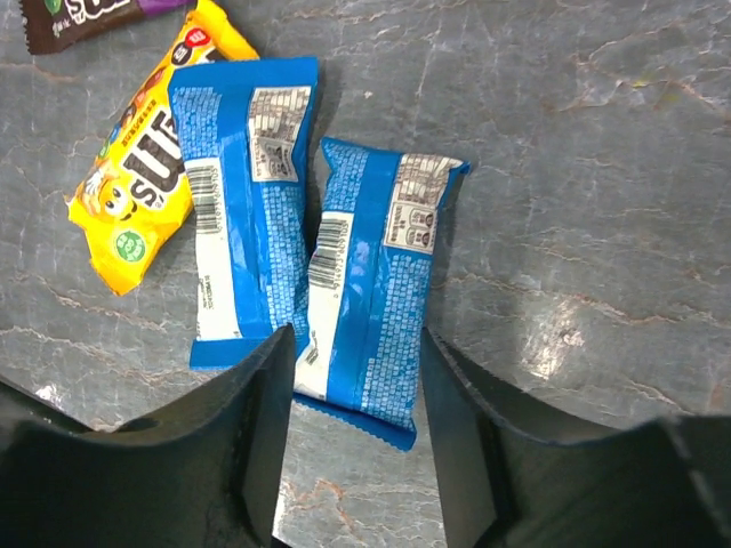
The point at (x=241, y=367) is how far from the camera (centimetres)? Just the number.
10.7
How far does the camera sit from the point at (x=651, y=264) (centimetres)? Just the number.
17.1
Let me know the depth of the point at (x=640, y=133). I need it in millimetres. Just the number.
169
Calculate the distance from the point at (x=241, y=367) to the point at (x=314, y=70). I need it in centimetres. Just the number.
13.4
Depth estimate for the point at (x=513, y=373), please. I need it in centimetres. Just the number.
18.7
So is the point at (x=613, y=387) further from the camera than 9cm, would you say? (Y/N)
Y.
